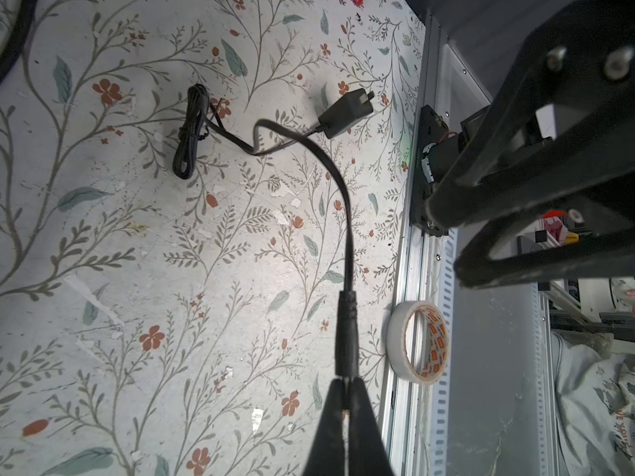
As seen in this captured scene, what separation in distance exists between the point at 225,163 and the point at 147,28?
10.9 cm

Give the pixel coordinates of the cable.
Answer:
(337, 182)

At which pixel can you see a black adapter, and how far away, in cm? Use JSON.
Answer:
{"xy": [345, 113], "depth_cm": 29.0}

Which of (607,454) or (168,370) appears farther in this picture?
(607,454)

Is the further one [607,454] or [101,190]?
[607,454]

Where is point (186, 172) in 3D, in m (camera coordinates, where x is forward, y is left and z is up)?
(0.228, 0.100, 0.048)

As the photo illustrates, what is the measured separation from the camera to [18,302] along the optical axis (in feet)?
0.566

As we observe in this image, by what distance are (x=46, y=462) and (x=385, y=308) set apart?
0.936 ft

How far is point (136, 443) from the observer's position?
0.190 m

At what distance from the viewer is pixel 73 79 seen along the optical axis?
20.0cm

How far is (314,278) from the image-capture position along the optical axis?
282 mm

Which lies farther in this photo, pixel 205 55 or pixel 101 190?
pixel 205 55

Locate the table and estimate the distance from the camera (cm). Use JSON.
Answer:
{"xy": [121, 245], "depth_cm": 20.1}

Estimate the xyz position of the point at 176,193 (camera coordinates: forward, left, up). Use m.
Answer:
(0.224, 0.106, 0.031)

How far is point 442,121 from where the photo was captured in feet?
1.488

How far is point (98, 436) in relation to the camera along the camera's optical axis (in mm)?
181

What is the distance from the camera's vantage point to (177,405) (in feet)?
0.672

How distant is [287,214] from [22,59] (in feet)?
0.630

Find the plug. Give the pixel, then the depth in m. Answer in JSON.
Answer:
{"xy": [345, 327], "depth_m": 0.094}

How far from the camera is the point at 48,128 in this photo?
7.47 inches

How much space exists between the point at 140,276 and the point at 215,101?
0.485ft
